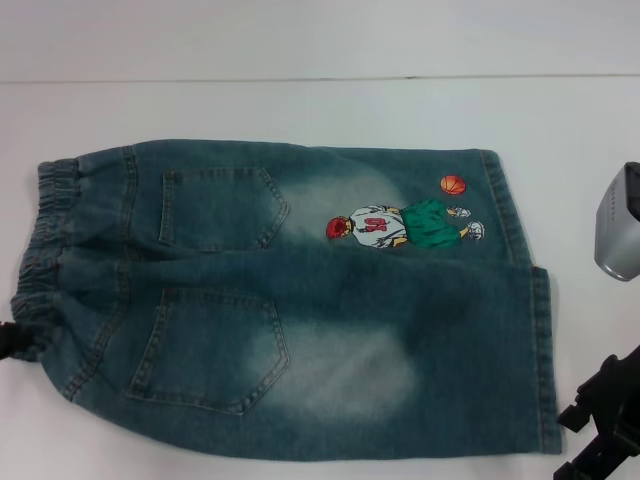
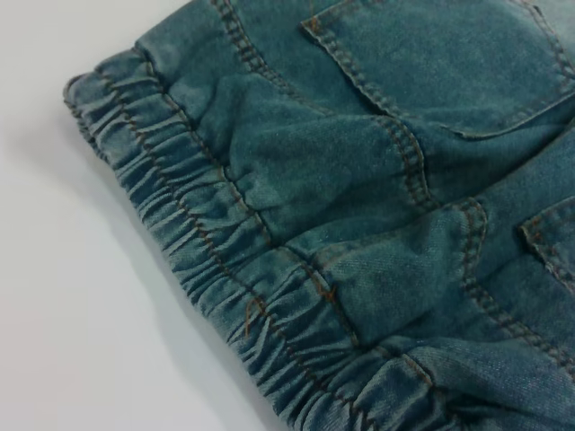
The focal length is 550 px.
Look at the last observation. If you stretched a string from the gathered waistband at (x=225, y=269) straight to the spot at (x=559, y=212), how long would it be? It's about 6.3 inches.
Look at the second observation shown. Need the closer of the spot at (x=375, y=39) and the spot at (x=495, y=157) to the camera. Looks like the spot at (x=495, y=157).
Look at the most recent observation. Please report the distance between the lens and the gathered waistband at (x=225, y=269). The gathered waistband at (x=225, y=269) sits about 9.5 inches away.
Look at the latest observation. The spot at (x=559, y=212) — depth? That's 10.4 inches.
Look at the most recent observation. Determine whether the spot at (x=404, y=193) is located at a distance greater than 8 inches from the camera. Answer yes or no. Yes.
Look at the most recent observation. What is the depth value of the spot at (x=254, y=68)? About 11.3 inches.
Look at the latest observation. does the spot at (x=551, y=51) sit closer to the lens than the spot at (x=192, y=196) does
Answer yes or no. No.
